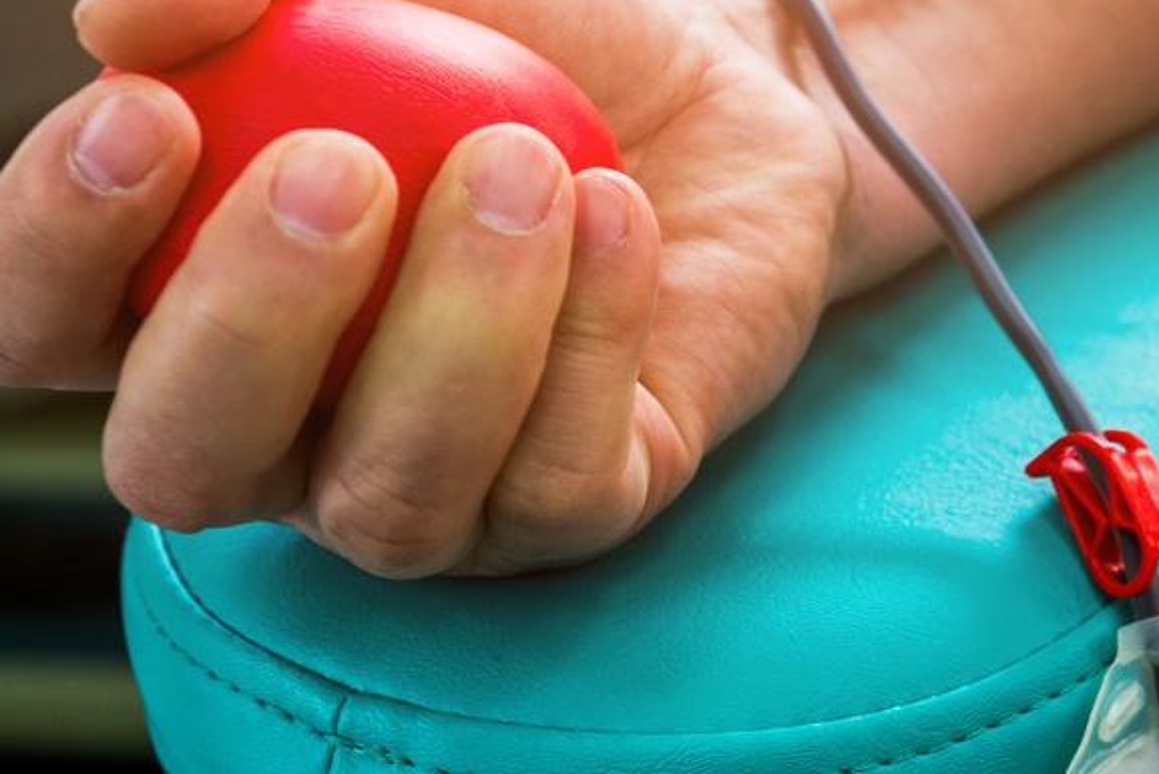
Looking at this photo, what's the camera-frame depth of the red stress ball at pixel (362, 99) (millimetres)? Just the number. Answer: 299
